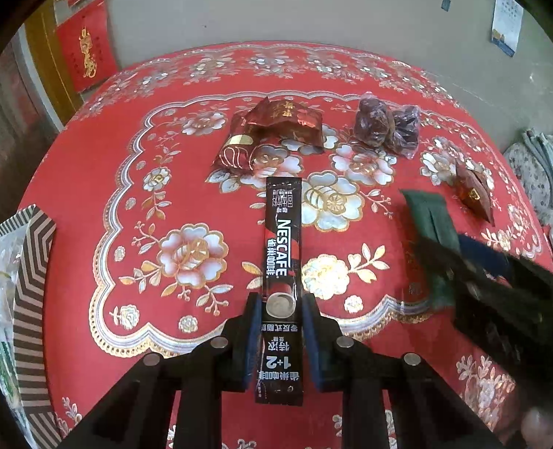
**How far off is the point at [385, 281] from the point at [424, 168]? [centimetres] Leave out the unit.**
14.5

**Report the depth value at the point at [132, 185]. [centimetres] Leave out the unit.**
16.8

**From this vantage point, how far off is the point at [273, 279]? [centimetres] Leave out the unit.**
12.7

